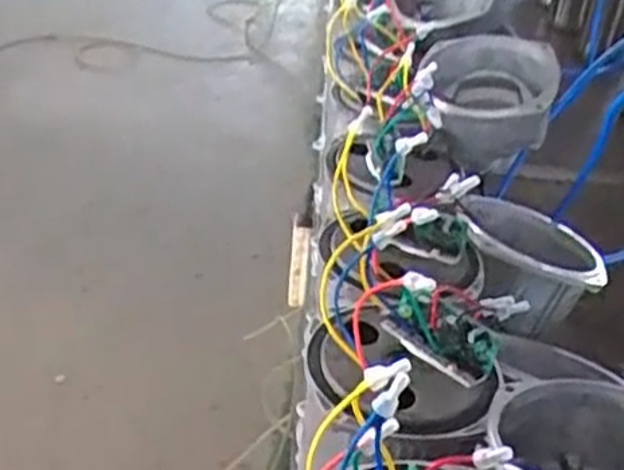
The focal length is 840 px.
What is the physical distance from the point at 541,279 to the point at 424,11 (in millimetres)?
504

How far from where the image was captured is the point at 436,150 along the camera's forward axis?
2.817 ft

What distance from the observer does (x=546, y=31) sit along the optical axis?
2.173 meters

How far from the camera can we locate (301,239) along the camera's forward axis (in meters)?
1.477

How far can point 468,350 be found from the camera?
574 mm

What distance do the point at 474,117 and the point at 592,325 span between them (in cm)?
37.9

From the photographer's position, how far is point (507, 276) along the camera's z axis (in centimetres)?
71.3

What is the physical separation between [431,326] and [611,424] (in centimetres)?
13.9

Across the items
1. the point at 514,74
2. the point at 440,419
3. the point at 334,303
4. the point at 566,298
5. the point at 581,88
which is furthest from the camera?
the point at 581,88

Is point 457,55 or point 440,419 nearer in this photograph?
point 440,419

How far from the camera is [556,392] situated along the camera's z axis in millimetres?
573

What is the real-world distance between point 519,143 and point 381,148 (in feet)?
0.456

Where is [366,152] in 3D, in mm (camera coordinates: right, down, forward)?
(53, -80, 834)

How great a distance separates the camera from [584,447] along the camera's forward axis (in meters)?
0.591

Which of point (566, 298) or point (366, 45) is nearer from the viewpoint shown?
point (566, 298)

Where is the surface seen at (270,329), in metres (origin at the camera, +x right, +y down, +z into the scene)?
(-0.096, 0.221, 1.972)

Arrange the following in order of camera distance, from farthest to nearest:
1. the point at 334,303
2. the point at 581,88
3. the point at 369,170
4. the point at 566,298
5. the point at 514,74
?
1. the point at 581,88
2. the point at 514,74
3. the point at 369,170
4. the point at 566,298
5. the point at 334,303

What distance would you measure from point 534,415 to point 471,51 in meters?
0.450

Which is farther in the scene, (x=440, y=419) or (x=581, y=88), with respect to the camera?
(x=581, y=88)

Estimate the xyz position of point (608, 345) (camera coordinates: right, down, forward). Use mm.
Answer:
(355, 133, 1025)

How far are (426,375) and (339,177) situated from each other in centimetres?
21.4

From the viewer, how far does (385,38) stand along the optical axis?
3.519 ft

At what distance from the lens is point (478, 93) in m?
0.934
